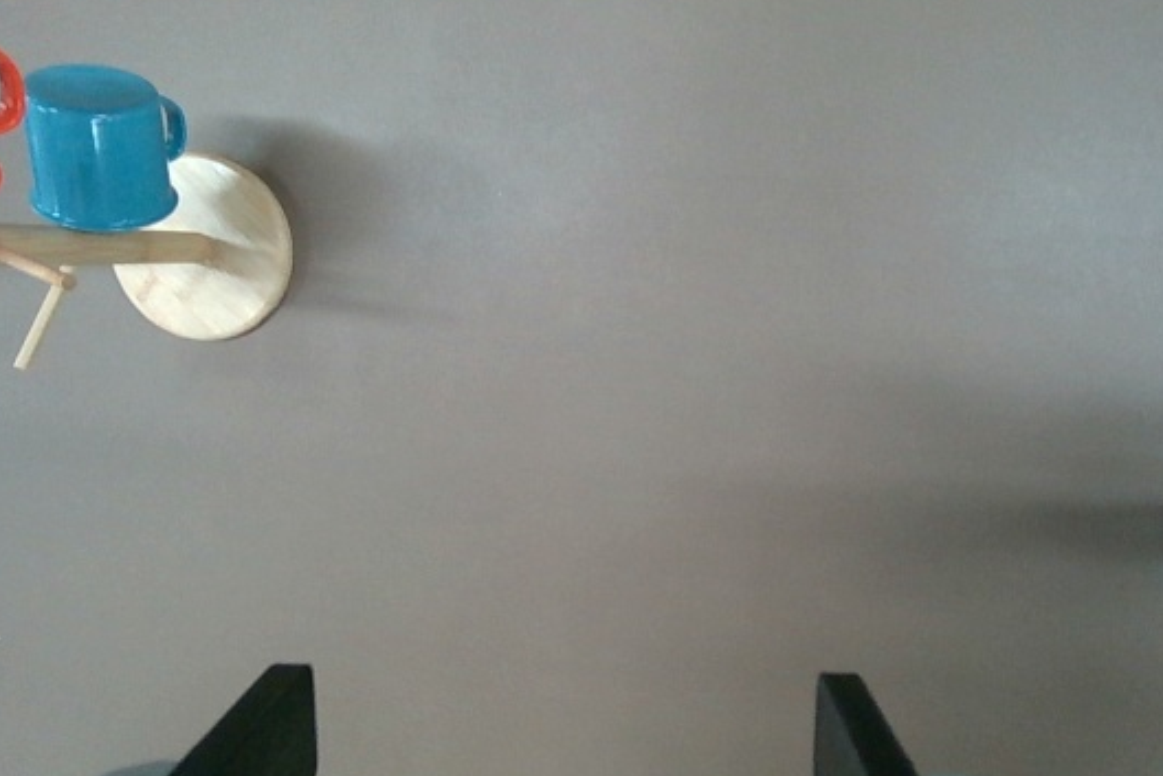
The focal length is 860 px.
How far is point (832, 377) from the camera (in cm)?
59.7
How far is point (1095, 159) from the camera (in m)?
0.561
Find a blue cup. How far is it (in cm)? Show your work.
Location: (108, 137)
Endpoints: (106, 67), (106, 231)
Size in pixels = 231 - 67 = 164 px
Physical size: about 9.0 cm
Depth = focal length * physical size / size in pixels = 860 * 9.0 / 164 = 47.2 cm
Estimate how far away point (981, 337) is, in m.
0.585
